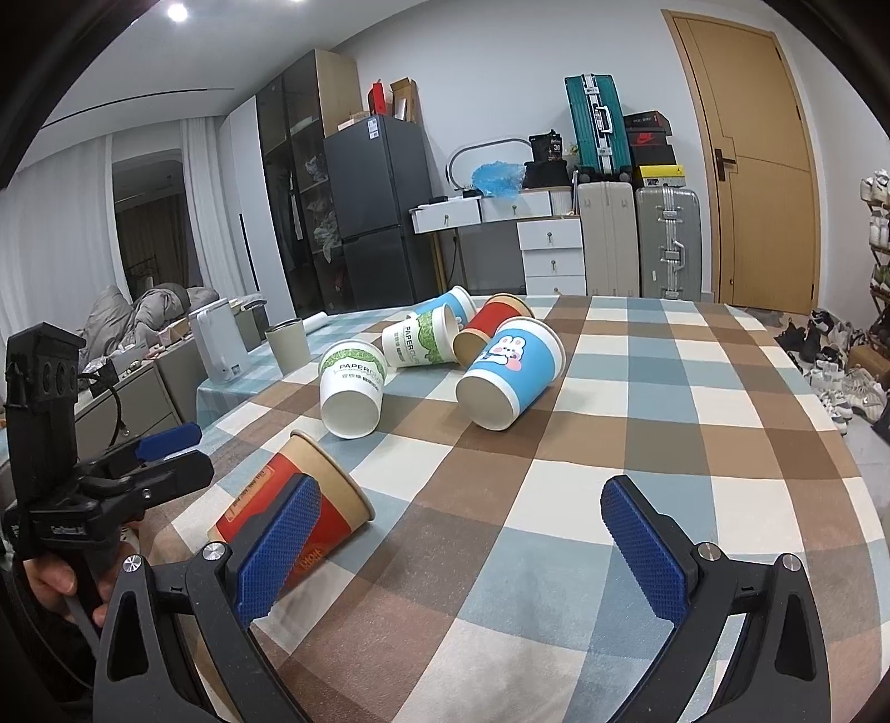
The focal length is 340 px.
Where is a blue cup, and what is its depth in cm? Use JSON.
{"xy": [523, 357], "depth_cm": 27.3}
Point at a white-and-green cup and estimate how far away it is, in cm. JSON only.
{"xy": [354, 367], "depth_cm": 29.9}
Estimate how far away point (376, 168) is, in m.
1.801
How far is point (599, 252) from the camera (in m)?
1.655
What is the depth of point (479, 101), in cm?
172.5
